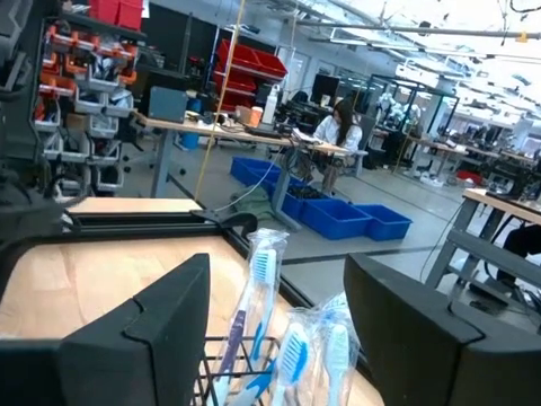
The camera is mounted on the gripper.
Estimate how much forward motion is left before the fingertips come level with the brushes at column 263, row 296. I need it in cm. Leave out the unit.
15.0
